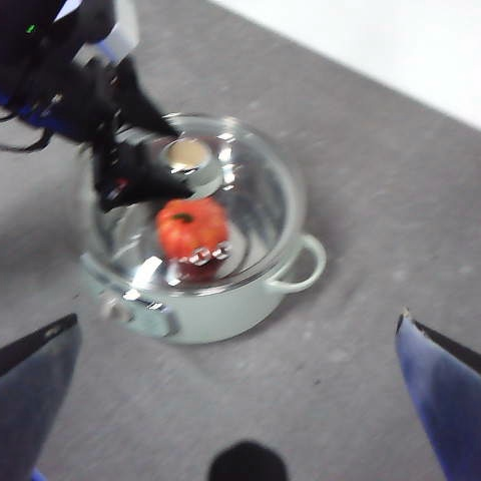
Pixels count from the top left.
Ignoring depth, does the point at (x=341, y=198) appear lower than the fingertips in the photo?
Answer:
No
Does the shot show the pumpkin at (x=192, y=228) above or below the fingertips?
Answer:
Above
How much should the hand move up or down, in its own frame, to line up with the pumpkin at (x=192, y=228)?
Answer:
0.092 m down
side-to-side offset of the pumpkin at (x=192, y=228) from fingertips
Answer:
0.050 m to the left
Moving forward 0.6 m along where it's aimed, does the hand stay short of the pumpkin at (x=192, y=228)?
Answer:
No
